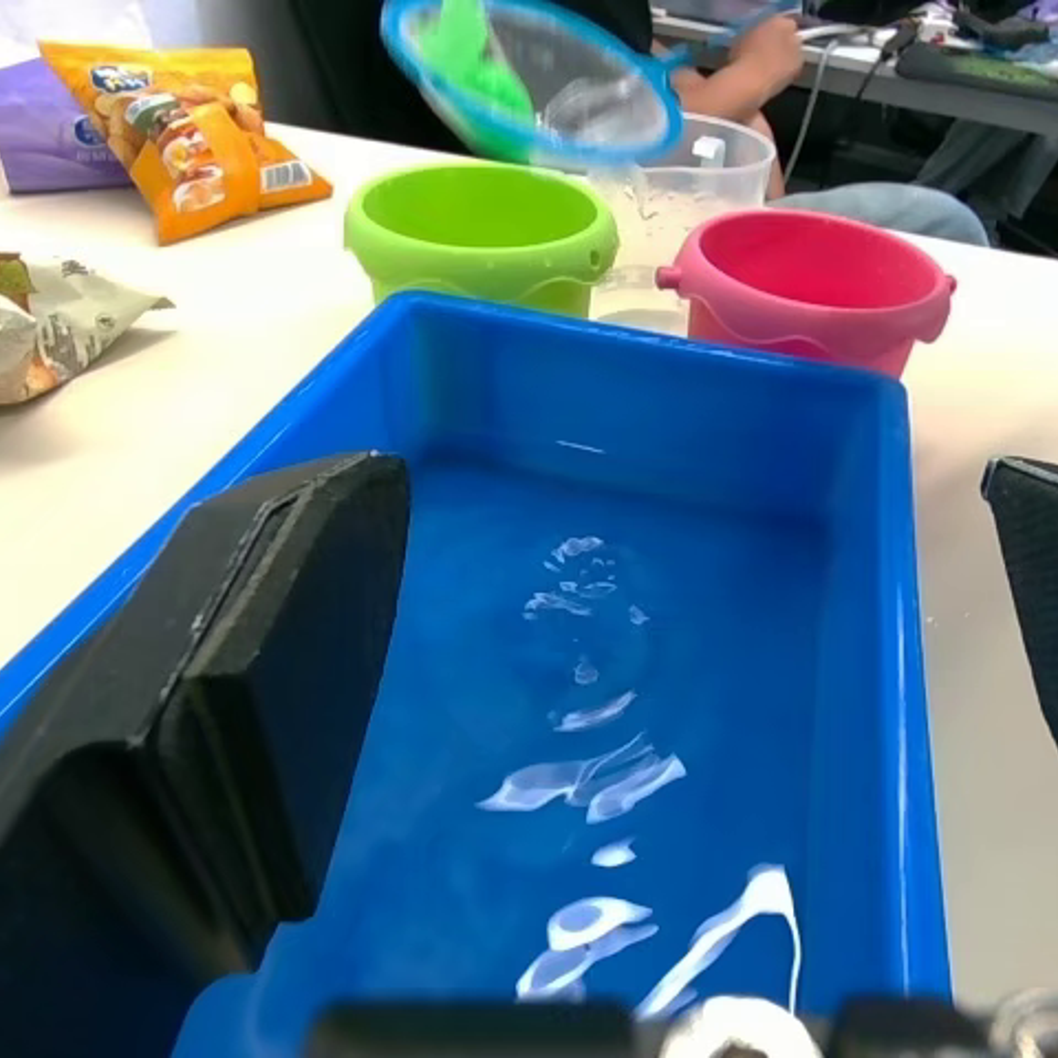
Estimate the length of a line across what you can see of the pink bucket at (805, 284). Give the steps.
Actual size ~ 11.3 cm
Opposite edges: (675, 260), (948, 312)
Size in the image = sqrt((948 - 675)**2 + (312 - 260)**2) = 278 px
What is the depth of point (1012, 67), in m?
1.086
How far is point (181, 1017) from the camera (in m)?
0.064
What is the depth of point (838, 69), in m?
1.092
